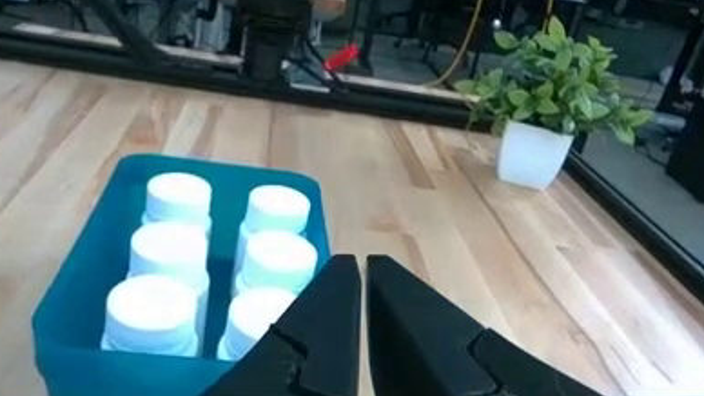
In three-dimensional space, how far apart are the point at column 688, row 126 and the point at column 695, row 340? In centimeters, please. roughly 349 centimeters
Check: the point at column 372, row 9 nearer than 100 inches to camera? no
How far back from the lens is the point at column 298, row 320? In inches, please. roughly 3 inches
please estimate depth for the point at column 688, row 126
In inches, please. roughly 136 inches
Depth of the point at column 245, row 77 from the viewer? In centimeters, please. roughly 72 centimeters
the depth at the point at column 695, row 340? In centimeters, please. roughly 43 centimeters
